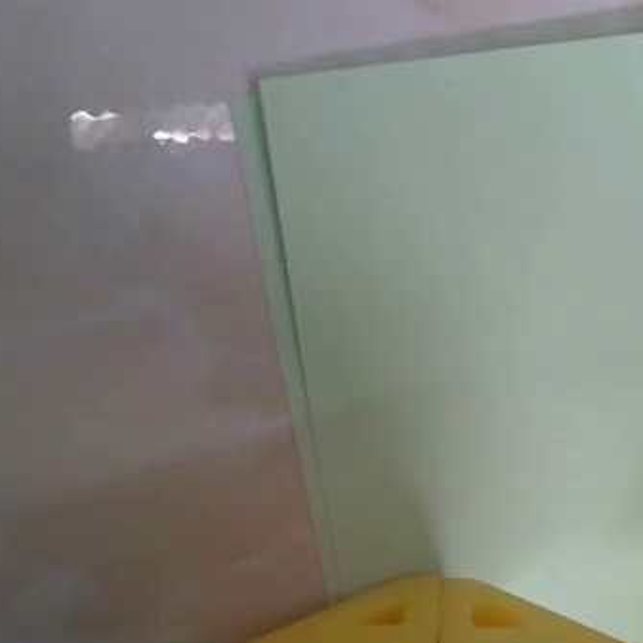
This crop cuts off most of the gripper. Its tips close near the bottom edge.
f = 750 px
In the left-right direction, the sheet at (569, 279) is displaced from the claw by 0.015 meters to the right.
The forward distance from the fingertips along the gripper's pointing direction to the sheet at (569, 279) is 0.015 meters.
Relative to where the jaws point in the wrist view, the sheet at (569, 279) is 0.039 meters up.
